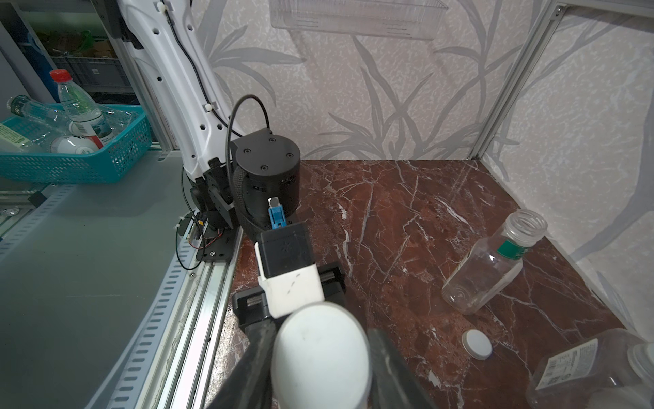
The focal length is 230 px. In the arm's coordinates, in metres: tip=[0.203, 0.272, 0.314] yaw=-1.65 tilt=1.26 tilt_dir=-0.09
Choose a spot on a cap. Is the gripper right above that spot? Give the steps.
Cap: at (320, 347)
Going straight down, the gripper lands at: (321, 337)
Error right in the image ≈ -0.001 m
Error up in the image ≈ -0.005 m
Image right, in the arm's axes = (cos(yaw), sin(yaw)) = (cos(-1.65), sin(-1.65)) = (-0.079, -0.997)
Image up, in the arm's axes = (-sin(yaw), cos(yaw)) = (0.997, -0.079)
Move = error right × image right + error up × image up = -0.001 × (-0.079, -0.997) + (-0.005) × (0.997, -0.079) = (-0.005, 0.001) m
Goal = tip + move = (0.203, 0.272) + (-0.005, 0.001) = (0.198, 0.273) m
Length of the move = √((-0.005)² + 0.001²) = 0.005 m
Lined up (within 0.02 m)? 0.005 < 0.02, so yes
